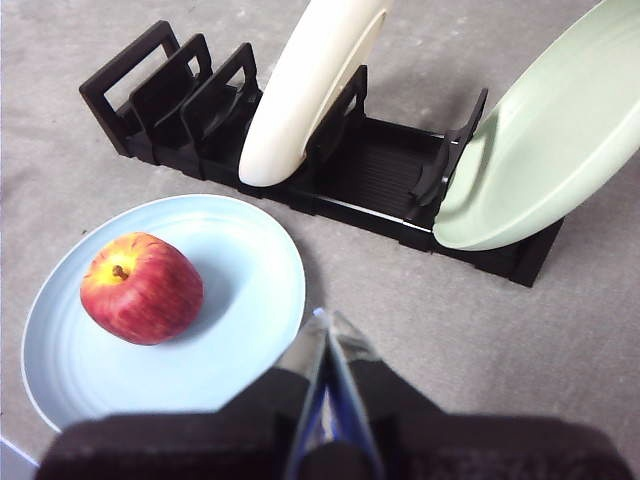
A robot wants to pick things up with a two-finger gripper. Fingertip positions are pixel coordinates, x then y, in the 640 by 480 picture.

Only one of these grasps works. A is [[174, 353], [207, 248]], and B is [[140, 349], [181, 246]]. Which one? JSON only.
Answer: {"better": "B", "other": "slips"}

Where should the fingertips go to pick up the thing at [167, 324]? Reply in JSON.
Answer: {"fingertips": [[86, 338], [199, 251]]}

